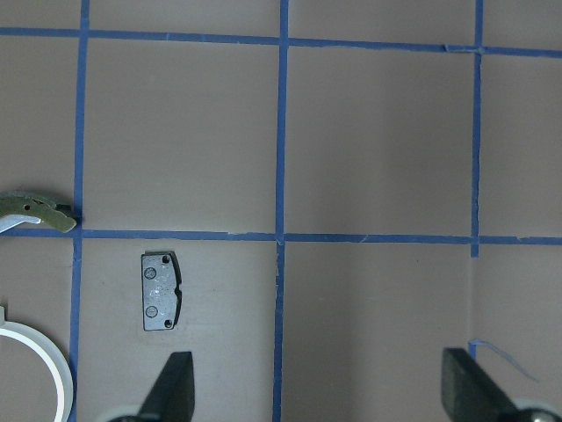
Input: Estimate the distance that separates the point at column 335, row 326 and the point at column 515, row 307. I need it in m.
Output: 0.227 m
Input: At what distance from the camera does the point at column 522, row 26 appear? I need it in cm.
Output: 51.4 cm
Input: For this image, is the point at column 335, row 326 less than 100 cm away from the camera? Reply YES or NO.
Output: YES
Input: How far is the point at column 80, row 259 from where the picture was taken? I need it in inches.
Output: 18.9 in
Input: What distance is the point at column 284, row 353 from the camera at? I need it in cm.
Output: 49.0 cm
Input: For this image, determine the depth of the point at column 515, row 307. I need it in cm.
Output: 50.7 cm
